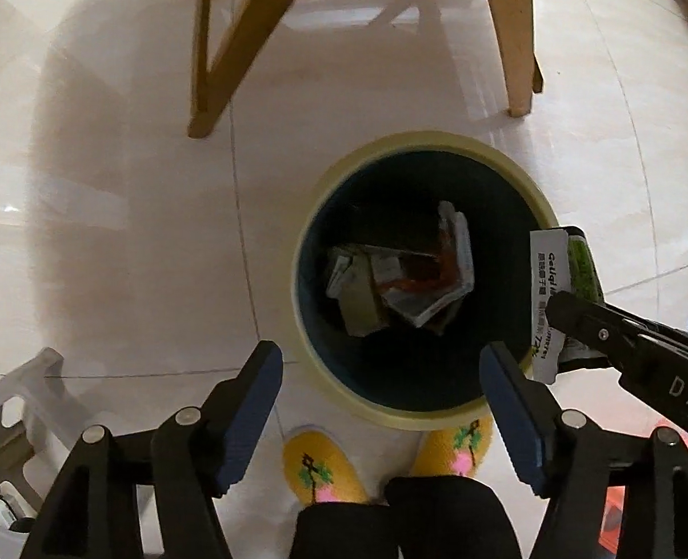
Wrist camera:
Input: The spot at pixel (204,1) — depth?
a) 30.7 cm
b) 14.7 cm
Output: a)
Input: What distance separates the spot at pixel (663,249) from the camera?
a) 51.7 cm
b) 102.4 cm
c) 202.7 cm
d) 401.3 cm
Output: a)
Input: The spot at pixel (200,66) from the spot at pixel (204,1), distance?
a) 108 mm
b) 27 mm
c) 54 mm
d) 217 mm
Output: a)
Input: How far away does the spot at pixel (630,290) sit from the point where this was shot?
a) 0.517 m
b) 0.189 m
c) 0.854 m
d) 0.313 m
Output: a)
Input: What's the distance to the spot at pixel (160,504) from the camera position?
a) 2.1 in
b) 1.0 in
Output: a)
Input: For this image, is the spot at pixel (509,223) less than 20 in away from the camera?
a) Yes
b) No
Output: a)
